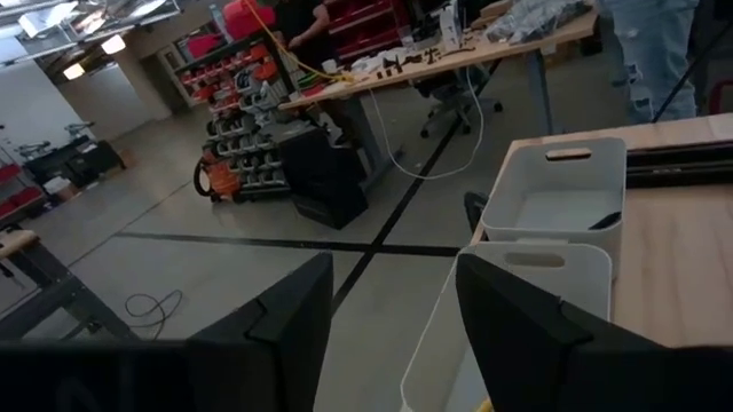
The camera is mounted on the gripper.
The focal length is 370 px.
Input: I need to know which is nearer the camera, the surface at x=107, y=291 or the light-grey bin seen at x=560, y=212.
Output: The light-grey bin seen at x=560, y=212
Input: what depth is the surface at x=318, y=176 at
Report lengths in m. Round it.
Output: 2.2 m
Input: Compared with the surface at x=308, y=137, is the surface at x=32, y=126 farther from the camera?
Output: Yes
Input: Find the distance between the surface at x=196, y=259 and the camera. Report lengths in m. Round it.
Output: 2.7 m
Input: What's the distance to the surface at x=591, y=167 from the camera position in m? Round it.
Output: 0.5 m
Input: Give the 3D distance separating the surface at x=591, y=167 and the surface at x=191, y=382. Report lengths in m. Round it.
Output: 0.6 m
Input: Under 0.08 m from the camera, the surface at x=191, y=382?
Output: Yes
